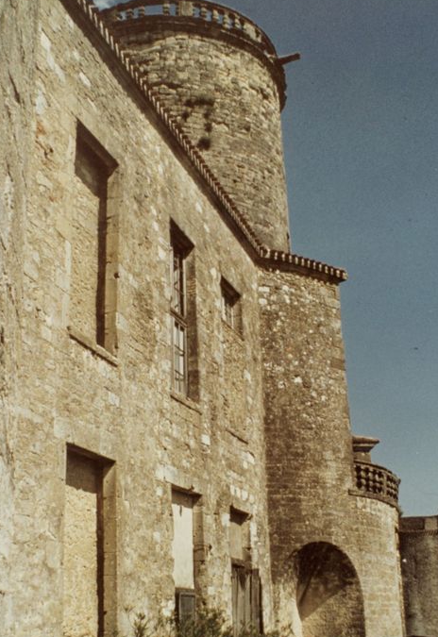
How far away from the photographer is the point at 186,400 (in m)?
10.1

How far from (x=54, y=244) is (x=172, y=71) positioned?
32.5ft

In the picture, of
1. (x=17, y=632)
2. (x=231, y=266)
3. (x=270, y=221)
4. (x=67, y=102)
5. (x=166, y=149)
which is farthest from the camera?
(x=270, y=221)

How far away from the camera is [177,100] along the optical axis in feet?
52.9

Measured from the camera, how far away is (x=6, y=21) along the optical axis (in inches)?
133

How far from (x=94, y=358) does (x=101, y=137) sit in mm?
2542

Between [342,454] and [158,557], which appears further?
[342,454]

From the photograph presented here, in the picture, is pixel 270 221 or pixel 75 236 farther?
pixel 270 221

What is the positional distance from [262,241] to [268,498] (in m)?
5.43

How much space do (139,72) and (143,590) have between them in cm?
600

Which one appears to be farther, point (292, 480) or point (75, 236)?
point (292, 480)

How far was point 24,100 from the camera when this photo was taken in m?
3.72

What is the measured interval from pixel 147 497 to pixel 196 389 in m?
2.25

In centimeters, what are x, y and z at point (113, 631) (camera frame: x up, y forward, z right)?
(-288, 741, -97)

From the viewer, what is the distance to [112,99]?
921 centimetres

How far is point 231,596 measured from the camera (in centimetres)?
1073

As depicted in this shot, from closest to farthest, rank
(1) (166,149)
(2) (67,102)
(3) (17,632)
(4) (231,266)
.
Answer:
1. (3) (17,632)
2. (2) (67,102)
3. (1) (166,149)
4. (4) (231,266)

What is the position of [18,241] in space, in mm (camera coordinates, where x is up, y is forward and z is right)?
(337, 3503, -874)

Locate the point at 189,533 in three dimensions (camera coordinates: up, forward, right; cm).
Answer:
(-263, 984, -36)

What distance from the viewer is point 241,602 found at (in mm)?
11144

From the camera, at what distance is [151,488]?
8.73m

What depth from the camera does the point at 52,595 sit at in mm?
6513

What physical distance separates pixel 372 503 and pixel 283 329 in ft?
10.8
